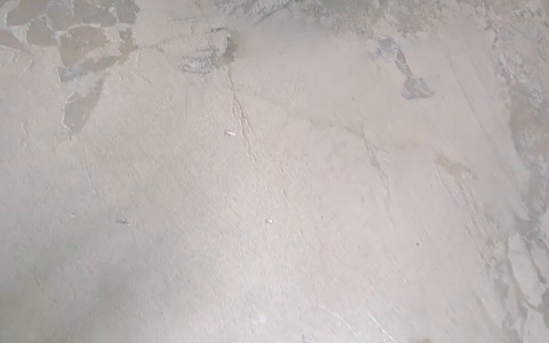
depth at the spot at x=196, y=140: 23.8 cm
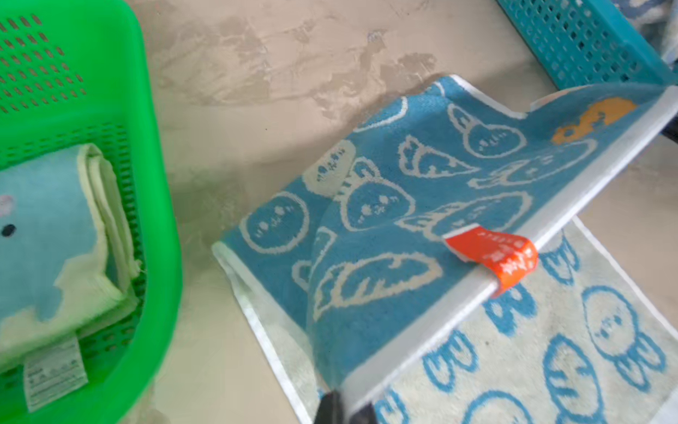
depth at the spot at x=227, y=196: 29.4 cm
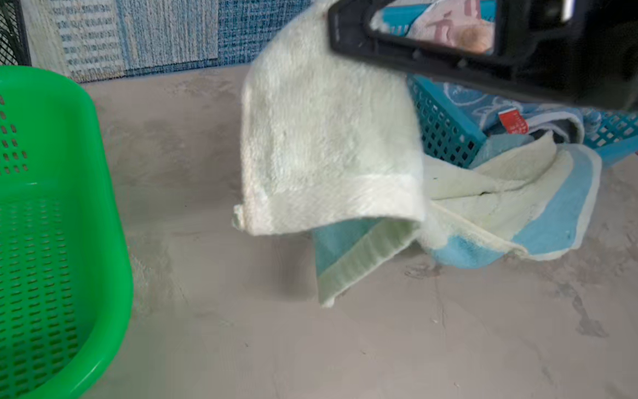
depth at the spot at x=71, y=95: 27.3 cm
